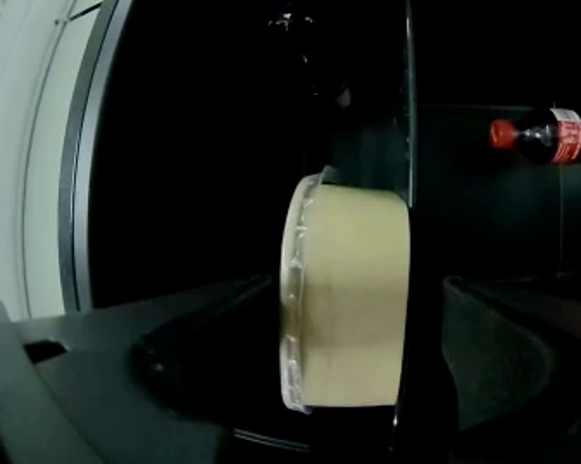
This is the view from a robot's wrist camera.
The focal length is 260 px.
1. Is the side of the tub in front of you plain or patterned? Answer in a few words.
Plain, with no pattern
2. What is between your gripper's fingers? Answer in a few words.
A cream container with a clear lid
3. Less than 4 cm between the lens and point (356,328)?
nope
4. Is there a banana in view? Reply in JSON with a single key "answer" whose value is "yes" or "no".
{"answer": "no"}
5. depth check: the cream lidded container at (343,297) beyond the red-capped cola bottle at (568,137)?
nope
6. Quick one: depth of point (409,247)?
9.4 cm
7. How far back from the lens is point (354,230)?
9.8 cm
